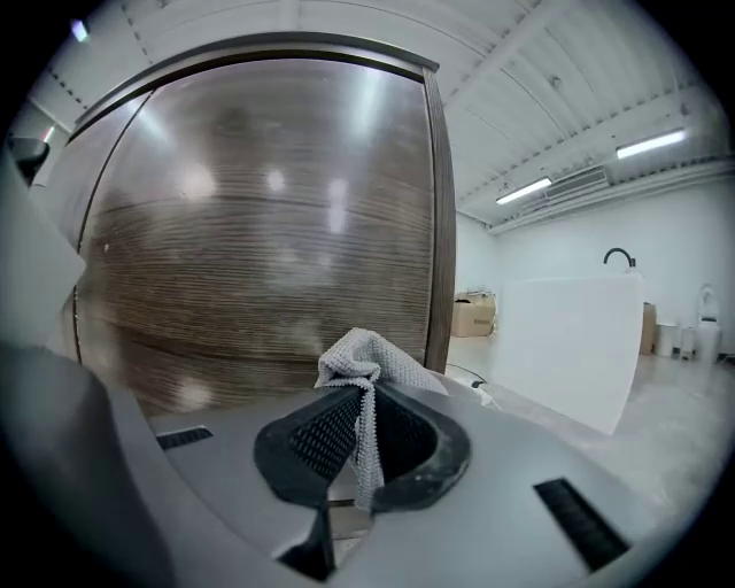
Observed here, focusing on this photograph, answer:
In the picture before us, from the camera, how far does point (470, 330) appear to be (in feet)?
7.111

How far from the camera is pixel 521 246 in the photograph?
3206 millimetres

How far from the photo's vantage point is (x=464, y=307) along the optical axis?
7.022ft

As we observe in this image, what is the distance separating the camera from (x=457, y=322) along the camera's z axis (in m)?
2.141

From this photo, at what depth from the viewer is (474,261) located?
3.714 metres

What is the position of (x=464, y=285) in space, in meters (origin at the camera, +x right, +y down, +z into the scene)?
(2.180, -0.232, 3.620)

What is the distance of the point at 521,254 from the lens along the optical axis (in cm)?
321.3

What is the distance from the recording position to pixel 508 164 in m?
2.041

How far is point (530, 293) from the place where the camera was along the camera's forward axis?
0.655 meters

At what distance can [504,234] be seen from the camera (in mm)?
3662
